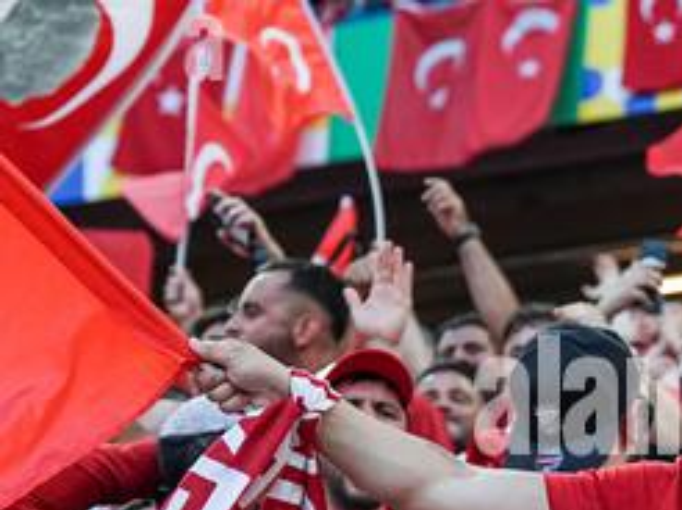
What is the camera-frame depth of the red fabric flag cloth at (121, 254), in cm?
1967.2
